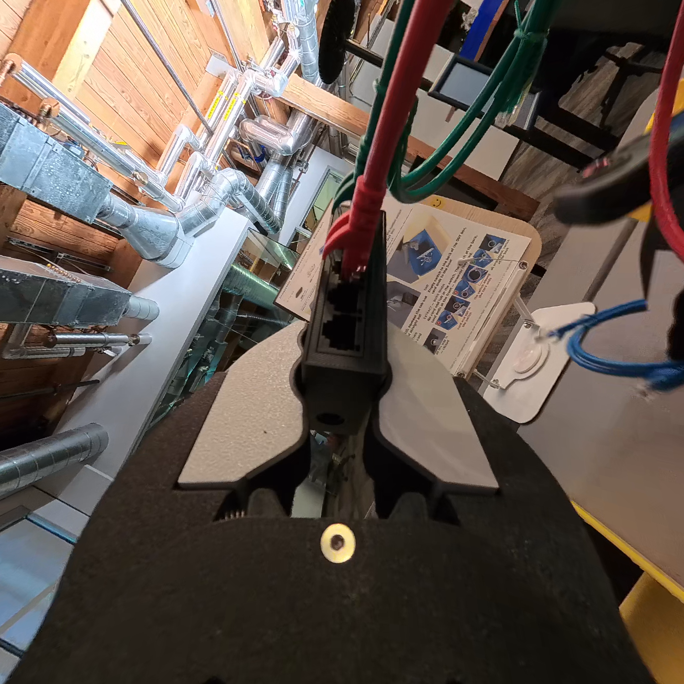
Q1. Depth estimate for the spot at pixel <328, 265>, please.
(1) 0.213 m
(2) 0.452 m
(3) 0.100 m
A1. 3

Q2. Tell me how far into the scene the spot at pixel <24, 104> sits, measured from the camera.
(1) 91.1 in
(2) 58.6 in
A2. 2

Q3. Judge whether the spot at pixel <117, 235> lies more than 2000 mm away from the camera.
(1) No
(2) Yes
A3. 2

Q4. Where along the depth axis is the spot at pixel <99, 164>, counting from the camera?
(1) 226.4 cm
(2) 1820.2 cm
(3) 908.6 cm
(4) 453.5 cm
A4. 1

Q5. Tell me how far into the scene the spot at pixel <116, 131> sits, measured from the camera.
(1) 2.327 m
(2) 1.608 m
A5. 1

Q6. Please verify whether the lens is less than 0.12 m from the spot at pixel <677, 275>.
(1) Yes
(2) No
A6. 2

